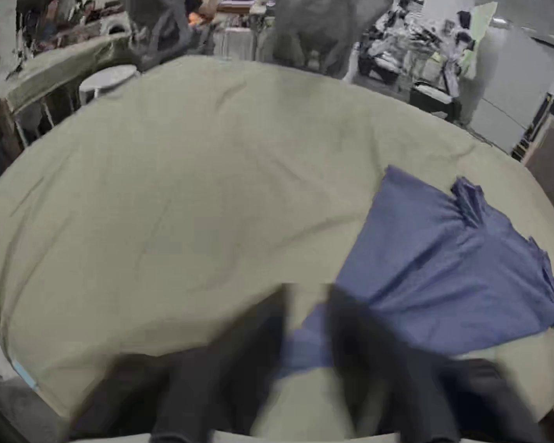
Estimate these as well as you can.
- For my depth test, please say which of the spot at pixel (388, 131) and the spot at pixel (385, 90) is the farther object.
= spot at pixel (385, 90)
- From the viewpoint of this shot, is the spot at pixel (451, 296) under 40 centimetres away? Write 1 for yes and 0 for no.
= 1
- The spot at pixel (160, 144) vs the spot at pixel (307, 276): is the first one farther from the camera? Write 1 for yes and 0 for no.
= 1
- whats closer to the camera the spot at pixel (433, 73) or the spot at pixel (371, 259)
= spot at pixel (371, 259)
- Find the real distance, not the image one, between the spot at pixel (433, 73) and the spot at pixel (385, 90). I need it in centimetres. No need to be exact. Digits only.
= 92
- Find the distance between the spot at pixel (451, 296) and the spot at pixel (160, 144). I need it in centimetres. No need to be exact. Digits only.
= 56
